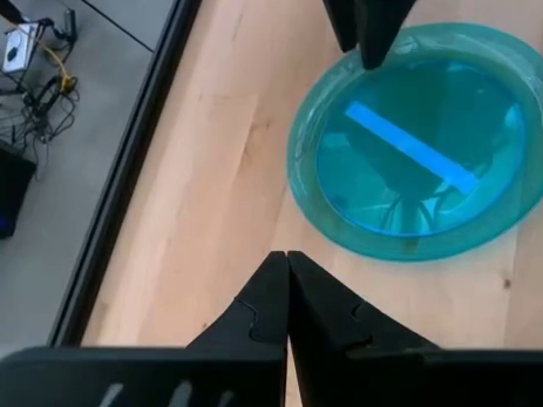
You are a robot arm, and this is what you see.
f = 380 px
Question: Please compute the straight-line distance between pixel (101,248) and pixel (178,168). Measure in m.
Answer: 0.102

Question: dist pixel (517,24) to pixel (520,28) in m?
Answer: 0.004

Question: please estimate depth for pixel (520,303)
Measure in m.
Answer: 0.191

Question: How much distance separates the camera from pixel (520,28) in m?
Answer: 0.235

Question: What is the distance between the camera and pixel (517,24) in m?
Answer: 0.237

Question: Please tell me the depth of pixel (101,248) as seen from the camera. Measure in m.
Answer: 0.336

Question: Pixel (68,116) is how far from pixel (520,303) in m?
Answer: 2.511

